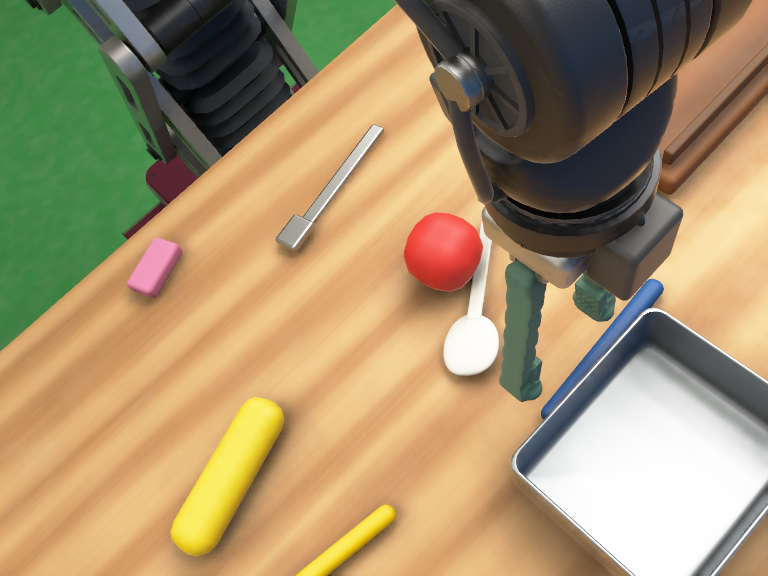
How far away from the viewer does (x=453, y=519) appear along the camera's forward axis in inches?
17.88

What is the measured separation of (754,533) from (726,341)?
123 mm

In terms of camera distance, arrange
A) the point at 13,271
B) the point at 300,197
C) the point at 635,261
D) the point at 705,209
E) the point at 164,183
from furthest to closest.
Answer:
the point at 13,271, the point at 164,183, the point at 300,197, the point at 705,209, the point at 635,261

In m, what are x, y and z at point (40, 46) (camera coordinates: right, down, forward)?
(-1.007, -0.708, 2.037)

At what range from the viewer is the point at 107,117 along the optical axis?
184.1 cm

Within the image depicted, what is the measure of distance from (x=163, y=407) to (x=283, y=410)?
0.098 metres

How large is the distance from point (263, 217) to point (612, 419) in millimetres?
325

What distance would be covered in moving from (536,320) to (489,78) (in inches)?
7.02

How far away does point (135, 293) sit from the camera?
0.589 m

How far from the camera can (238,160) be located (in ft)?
2.076

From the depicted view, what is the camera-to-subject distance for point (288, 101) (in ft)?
2.147

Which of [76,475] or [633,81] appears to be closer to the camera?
[633,81]

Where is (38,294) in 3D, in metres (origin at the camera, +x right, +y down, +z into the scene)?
(-0.805, 0.015, 1.620)

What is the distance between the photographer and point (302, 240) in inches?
22.37

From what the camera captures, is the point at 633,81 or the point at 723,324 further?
the point at 723,324

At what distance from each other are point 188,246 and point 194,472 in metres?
0.197

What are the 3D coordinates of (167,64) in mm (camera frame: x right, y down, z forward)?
(-268, -277, 861)

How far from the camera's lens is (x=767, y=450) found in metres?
0.431

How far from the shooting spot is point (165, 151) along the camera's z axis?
1024mm

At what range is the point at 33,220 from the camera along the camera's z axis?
1.729 metres

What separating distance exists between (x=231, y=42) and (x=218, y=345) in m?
0.488

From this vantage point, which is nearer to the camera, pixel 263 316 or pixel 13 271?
pixel 263 316

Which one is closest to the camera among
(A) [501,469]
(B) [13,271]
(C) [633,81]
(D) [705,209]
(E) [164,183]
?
(C) [633,81]
